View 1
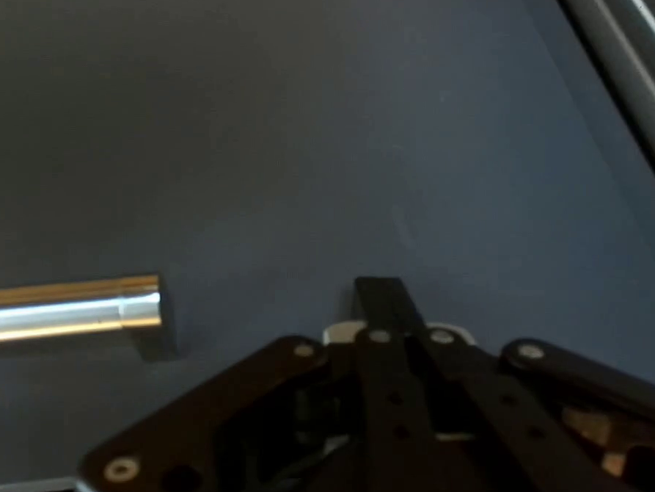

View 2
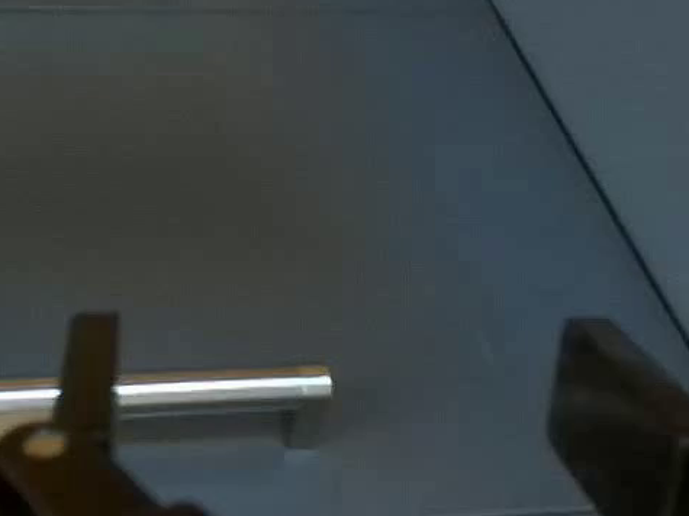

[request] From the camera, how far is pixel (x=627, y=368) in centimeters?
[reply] From the viewpoint of this photo, pixel (x=627, y=368) is 15.4 centimetres away.
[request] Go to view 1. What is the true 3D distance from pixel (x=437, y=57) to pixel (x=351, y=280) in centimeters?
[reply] As the crow flies, pixel (x=437, y=57) to pixel (x=351, y=280) is 12.7 centimetres.
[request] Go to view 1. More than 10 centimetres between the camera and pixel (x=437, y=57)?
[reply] Yes
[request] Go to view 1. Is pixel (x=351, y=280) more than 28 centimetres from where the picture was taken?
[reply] No
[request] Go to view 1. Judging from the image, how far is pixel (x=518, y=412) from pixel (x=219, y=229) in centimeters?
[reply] As the crow flies, pixel (x=518, y=412) to pixel (x=219, y=229) is 13.5 centimetres.
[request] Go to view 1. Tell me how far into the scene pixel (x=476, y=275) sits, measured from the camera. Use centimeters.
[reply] Seen from the camera, pixel (x=476, y=275) lies at a depth of 20.3 centimetres.
